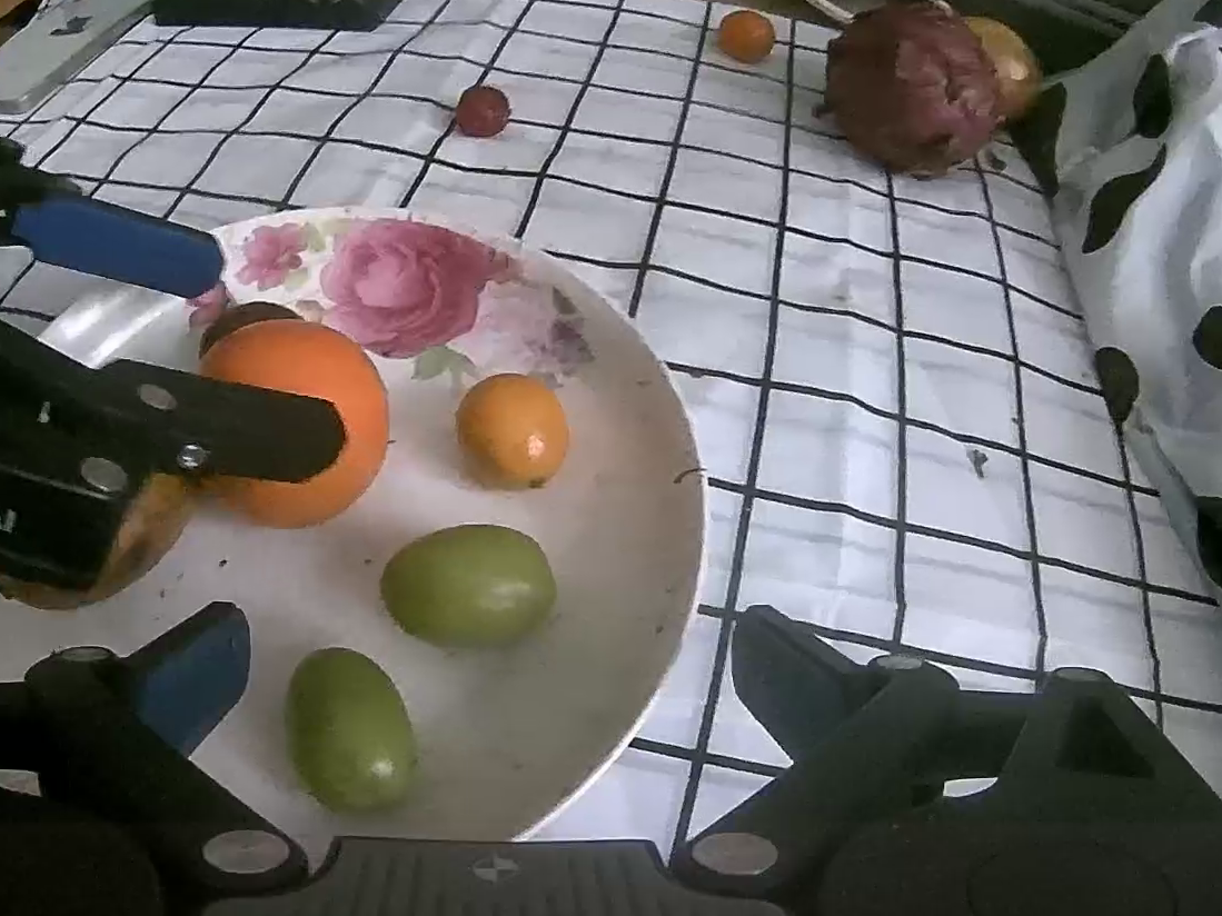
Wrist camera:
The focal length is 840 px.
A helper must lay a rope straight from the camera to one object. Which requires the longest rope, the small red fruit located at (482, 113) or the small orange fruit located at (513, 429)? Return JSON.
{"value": "the small red fruit"}

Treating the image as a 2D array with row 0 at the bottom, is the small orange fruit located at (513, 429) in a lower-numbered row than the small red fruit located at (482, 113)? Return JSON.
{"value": "yes"}

